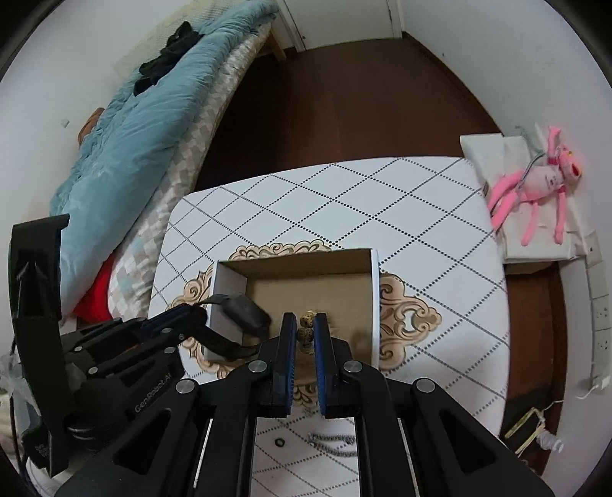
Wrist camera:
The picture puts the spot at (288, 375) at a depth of 3 inches.
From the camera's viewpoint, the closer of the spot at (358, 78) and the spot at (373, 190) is the spot at (373, 190).
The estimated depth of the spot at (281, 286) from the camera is 12 inches.
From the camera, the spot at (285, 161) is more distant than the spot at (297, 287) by 27 inches.
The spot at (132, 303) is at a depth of 15 inches.
